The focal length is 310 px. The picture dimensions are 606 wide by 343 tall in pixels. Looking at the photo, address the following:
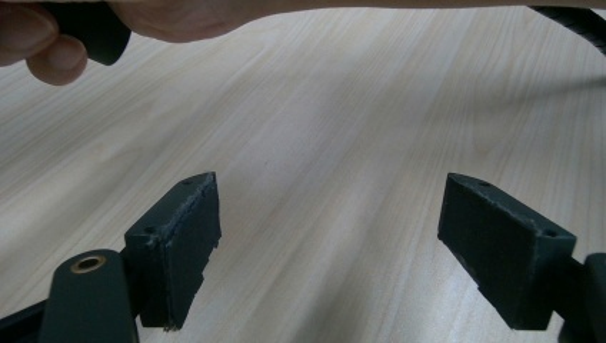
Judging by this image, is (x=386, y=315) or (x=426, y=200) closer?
(x=386, y=315)

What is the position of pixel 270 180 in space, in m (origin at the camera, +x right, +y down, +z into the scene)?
(-0.017, 0.005, 0.166)

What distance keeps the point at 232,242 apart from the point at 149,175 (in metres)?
0.061

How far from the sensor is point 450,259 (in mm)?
145

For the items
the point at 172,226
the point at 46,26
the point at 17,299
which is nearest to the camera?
the point at 172,226

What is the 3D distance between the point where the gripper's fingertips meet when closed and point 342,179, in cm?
5.5

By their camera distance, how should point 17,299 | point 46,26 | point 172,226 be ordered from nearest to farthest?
point 172,226 < point 46,26 < point 17,299

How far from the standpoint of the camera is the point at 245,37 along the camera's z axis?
23.2 centimetres

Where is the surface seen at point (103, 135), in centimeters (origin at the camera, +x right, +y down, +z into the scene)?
(-11.7, -2.1, 18.0)

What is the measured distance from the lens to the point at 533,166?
17.4 centimetres

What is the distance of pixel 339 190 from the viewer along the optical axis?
16.3 cm

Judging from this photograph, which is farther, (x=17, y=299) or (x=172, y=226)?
(x=17, y=299)

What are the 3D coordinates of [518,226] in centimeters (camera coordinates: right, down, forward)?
(4.8, 1.2, 6.9)

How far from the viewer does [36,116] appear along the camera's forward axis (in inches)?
7.34

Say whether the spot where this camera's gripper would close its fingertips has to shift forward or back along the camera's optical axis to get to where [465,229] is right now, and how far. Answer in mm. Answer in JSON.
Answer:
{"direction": "back", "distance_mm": 26}

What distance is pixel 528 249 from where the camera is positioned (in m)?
0.066

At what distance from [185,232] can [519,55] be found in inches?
10.35

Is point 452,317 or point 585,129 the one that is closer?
point 452,317

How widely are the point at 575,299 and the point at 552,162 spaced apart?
14.7 centimetres

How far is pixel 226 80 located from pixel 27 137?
0.390ft

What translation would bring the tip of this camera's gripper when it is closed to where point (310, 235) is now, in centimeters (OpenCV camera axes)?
(-0.6, 2.3, 3.6)

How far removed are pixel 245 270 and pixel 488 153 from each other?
5.87 inches

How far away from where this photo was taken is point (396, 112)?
19.4cm

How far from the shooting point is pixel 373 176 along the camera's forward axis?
6.63 inches

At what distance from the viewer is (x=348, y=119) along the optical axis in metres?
0.191

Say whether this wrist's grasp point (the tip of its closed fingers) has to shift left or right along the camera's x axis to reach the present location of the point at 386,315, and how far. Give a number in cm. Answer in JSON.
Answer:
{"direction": "right", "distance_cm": 2.6}

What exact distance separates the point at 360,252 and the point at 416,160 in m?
0.064
